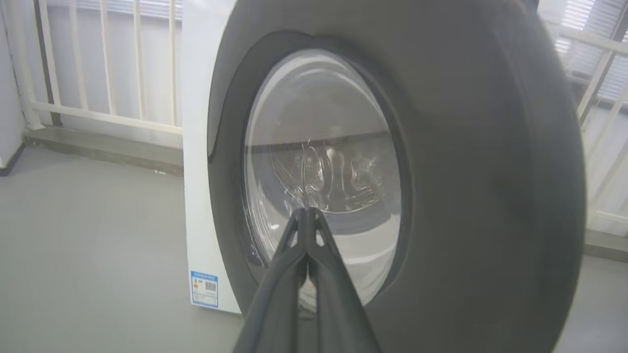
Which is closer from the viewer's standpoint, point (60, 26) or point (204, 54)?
point (204, 54)

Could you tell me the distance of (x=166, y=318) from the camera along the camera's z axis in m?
0.591

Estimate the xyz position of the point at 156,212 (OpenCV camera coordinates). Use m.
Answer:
(-0.671, 0.098, 1.002)

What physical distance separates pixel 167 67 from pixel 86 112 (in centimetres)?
59.8

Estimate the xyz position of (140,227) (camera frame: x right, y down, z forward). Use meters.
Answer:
(-0.664, 0.148, 0.895)

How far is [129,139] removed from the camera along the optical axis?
1.531m

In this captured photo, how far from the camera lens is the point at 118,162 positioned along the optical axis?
4.425ft

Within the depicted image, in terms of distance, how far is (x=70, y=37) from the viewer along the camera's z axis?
121.0cm

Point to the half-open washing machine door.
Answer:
[491,171]

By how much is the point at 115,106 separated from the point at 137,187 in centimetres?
57.3

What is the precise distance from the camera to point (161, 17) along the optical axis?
1.157 m

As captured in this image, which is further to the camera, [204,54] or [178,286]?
[178,286]

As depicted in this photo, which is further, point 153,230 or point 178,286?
point 153,230

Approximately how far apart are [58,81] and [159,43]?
716 millimetres

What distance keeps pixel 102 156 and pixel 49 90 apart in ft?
1.743

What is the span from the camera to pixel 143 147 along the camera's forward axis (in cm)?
145.5

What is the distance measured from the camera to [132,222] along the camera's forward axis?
3.000 feet

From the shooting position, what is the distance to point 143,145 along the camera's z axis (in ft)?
4.910
